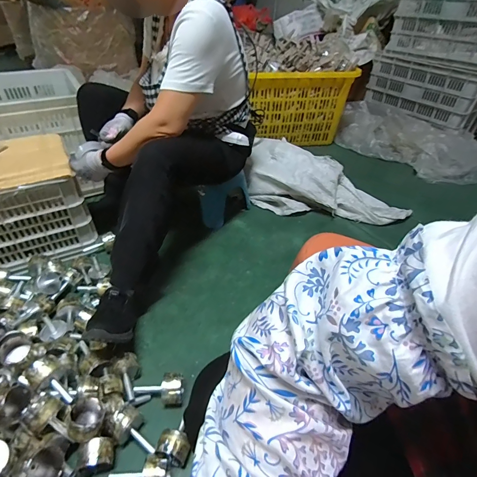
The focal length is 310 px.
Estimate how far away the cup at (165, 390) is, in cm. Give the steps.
Edge pixels: (133, 390), (184, 390)
Actual size ≈ 11.4 cm
Size in the image = 184 - 133 = 51 px
Depth = focal length · actual size / size in the image = 310 · 11.4 / 51 = 69.3 cm
